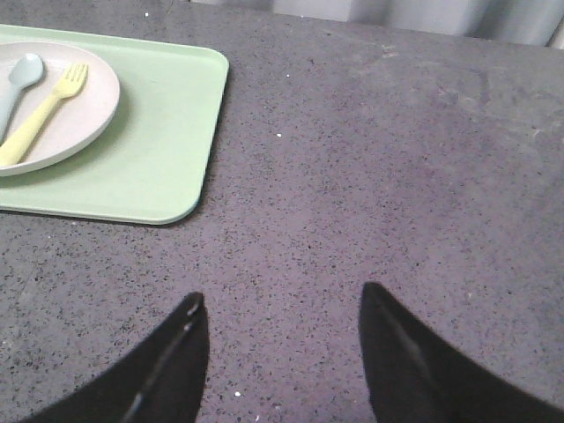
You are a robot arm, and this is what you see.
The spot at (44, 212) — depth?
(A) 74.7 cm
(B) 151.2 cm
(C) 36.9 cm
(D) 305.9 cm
C
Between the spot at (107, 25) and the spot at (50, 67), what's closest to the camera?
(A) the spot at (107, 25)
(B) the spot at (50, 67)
B
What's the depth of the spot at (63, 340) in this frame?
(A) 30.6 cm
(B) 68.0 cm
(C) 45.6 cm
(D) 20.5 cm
A
